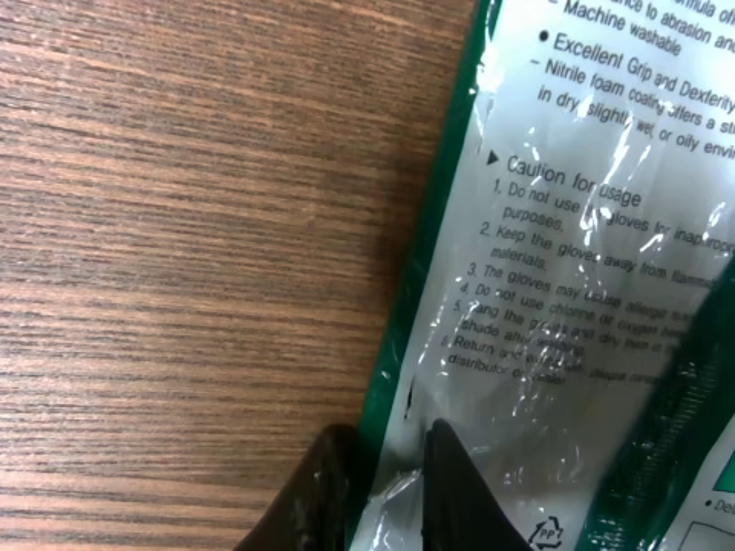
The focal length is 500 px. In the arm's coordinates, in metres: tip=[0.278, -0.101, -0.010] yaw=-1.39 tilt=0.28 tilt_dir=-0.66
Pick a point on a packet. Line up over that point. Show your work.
Packet: at (613, 147)
Spot straight below the gripper: (384, 453)
Error right in the image ≈ 0.039 m
Error up in the image ≈ 0.057 m
Image right, in the arm's axes = (cos(yaw), sin(yaw)) = (cos(-1.39), sin(-1.39)) = (0.180, -0.984)
Image up, in the arm's axes = (-sin(yaw), cos(yaw)) = (0.984, 0.180)
Move = error right × image right + error up × image up = 0.039 × (0.180, -0.984) + 0.057 × (0.984, 0.180) = (0.063, -0.028) m
Goal = tip + move = (0.278, -0.101) + (0.063, -0.028) = (0.341, -0.129) m
Distance to move = √(0.063² + (-0.028)²) = 0.069 m
Lined up before the move (within 0.02 m)? 0.069 ≥ 0.02, so no
